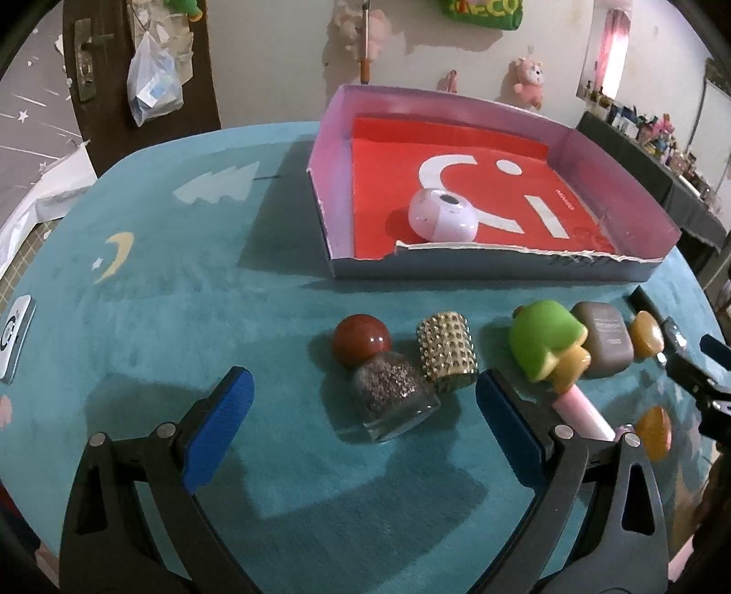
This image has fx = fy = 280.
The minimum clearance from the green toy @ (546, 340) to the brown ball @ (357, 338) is 6.2 centimetres.
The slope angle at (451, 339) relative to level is 12°.
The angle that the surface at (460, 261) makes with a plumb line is 19°.
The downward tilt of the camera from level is 53°.
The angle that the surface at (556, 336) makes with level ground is 26°.
